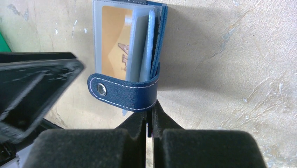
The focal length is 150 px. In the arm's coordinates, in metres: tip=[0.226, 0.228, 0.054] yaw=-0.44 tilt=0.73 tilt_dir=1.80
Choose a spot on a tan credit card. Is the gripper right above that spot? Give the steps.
Tan credit card: at (114, 45)
Spot straight below the gripper: (168, 87)
Gap right in the image: about -0.051 m
Gap up in the image: about 0.050 m
Image right, in the arm's axes = (cos(yaw), sin(yaw)) = (cos(-0.44), sin(-0.44)) = (0.905, -0.426)
Image up, in the arm's axes = (-sin(yaw), cos(yaw)) = (0.426, 0.905)
Move = gap right * image right + gap up * image up = -0.051 * (0.905, -0.426) + 0.050 * (0.426, 0.905) = (-0.025, 0.067) m
New position = tip + move = (0.226, 0.228) + (-0.025, 0.067) = (0.201, 0.295) m
Distance to move = sqrt((-0.025)^2 + 0.067^2) = 0.072 m
Lined up (within 0.02 m)? 0.072 >= 0.02, so no
